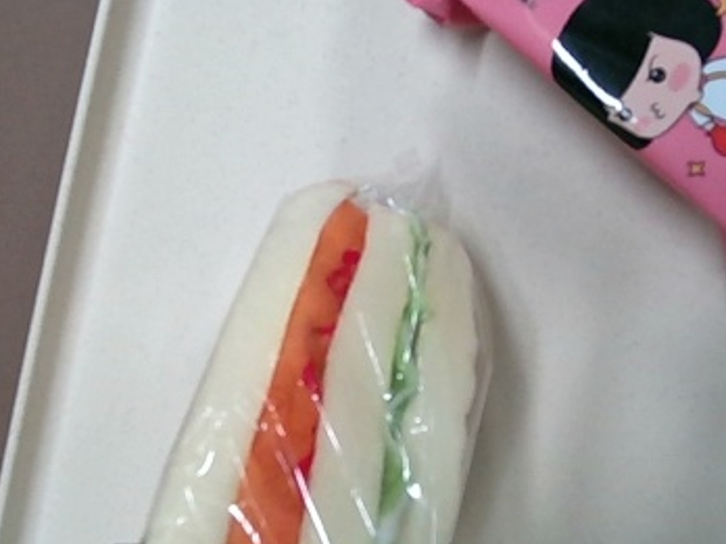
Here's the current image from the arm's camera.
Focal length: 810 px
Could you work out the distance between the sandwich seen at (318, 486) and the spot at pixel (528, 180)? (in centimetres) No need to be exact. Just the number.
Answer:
10
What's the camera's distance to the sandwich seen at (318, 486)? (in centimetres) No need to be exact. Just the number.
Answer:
13
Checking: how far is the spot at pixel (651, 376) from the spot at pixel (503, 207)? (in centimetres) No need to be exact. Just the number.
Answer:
5
